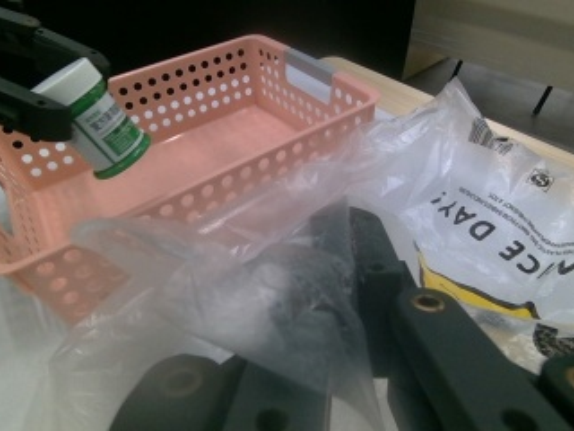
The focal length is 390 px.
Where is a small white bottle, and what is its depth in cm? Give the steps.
Location: (110, 140)
Edges: (72, 134), (114, 101)
Size in pixels = √((114 - 72)² + (134 - 101)²) = 53 px
True size ≈ 2.8 cm
Distance = focal length · true size / size in pixels = 390 · 2.8 / 53 = 20.6 cm
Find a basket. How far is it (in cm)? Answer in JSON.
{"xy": [234, 112], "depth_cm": 47.8}
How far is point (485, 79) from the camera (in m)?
1.922
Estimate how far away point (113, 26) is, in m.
0.713
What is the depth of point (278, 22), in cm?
102.0
